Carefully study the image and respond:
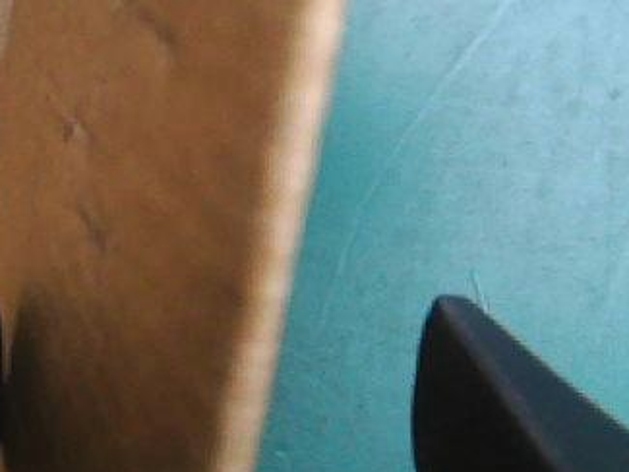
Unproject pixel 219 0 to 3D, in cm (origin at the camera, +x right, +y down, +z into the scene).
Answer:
(-0.8, -1.9, 7.7)

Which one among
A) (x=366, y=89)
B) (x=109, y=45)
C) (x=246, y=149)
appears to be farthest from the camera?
(x=366, y=89)

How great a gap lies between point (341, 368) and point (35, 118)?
8.2cm

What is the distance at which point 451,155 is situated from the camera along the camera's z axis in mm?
175

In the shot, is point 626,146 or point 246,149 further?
point 626,146

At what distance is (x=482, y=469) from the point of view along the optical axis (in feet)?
0.341

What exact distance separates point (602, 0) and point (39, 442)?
118 millimetres

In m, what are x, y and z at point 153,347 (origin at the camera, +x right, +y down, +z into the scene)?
(-0.015, 0.010, 0.088)

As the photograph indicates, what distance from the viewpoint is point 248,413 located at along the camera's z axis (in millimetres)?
79

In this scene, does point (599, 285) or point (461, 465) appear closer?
point (461, 465)

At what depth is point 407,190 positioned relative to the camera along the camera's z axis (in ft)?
0.578

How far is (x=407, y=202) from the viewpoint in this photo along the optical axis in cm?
17.7

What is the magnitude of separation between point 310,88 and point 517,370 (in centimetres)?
4.6

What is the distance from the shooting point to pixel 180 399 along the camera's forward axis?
0.274ft

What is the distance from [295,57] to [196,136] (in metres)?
0.016

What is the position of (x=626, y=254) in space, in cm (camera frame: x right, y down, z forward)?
(5.6, 0.3, 18.5)

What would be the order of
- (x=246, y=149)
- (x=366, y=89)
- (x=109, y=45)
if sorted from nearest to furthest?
(x=246, y=149) < (x=109, y=45) < (x=366, y=89)

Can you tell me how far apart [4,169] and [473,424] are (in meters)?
0.081

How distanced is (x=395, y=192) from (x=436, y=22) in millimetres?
31

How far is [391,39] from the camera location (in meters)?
0.167

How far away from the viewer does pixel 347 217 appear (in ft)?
0.580

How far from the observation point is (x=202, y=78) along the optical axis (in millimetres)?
80
